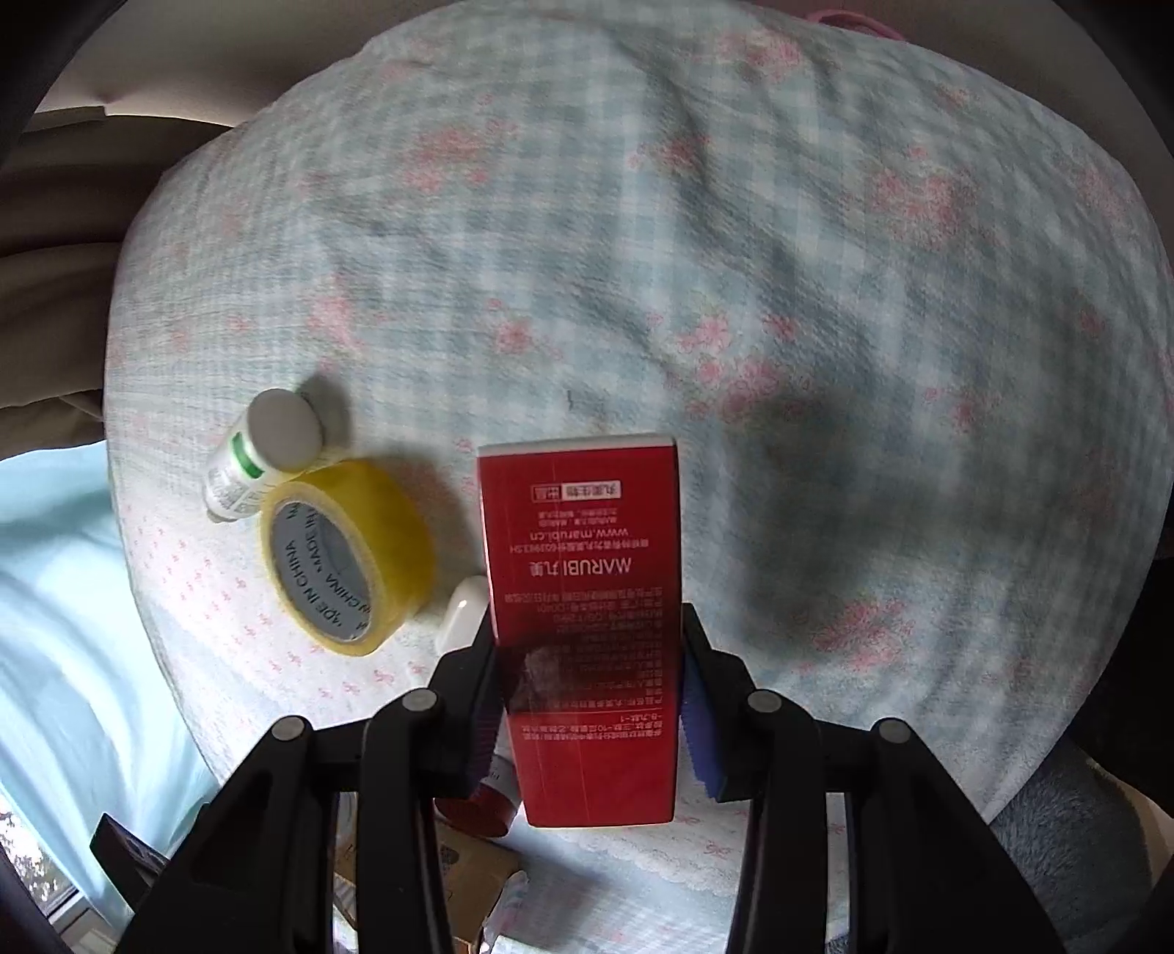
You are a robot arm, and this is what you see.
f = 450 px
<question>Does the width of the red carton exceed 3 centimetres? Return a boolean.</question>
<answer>true</answer>
